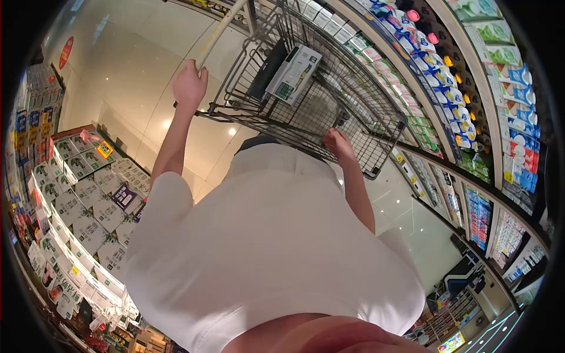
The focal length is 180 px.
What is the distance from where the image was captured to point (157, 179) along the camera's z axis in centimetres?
28.3

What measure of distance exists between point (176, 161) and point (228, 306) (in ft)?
1.173

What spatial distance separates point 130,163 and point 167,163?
55.92 inches

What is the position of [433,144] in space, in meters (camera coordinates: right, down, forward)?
(0.794, -0.174, 0.693)

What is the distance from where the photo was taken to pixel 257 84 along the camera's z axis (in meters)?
0.645

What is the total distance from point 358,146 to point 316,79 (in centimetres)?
44.9

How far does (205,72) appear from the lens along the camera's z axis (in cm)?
41.9

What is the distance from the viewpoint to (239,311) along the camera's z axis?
132 mm

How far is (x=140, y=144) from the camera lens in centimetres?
124.6

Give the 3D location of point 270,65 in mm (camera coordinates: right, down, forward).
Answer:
(-43, -451, 626)

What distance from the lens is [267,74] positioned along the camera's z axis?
65.5 centimetres

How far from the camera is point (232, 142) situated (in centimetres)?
142.4

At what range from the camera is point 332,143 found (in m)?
0.650

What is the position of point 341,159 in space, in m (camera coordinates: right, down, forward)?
(0.193, -0.059, 0.561)

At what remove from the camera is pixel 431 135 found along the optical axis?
0.653 metres
